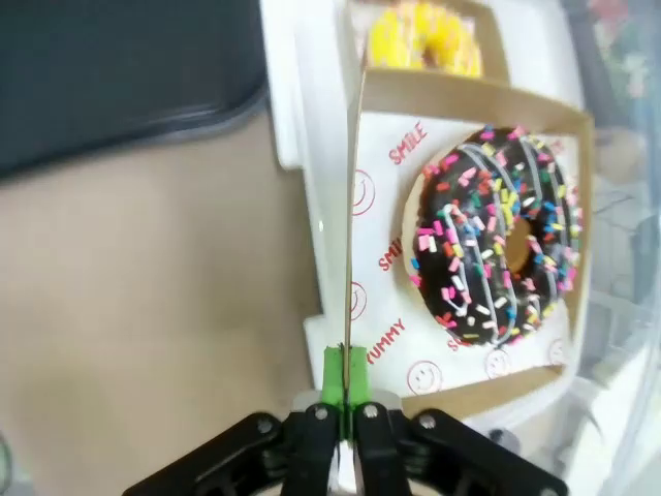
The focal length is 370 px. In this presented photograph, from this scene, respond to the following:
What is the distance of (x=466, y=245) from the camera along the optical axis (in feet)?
0.41

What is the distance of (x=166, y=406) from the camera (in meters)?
0.25

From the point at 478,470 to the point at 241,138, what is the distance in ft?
0.74

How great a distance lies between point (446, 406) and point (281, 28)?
23.5 cm

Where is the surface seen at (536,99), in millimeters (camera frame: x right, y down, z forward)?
(86, -65, 130)

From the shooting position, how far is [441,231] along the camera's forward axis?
12.4 cm

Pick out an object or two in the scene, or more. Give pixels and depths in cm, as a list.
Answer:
- cardboard tray (356, 186): 14.4 cm

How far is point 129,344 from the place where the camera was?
0.23m

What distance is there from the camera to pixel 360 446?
88 millimetres

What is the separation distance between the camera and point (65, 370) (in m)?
0.22

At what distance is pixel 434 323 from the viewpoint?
15.8cm

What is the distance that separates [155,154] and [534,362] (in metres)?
0.26

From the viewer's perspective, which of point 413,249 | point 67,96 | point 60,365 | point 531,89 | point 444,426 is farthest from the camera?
point 531,89

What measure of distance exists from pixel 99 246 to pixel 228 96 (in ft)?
0.43

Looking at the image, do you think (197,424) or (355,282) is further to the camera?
(197,424)

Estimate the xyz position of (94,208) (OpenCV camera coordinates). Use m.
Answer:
(-0.157, -0.032, 0.212)

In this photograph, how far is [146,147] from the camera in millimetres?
215

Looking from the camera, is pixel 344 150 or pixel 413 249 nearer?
pixel 413 249
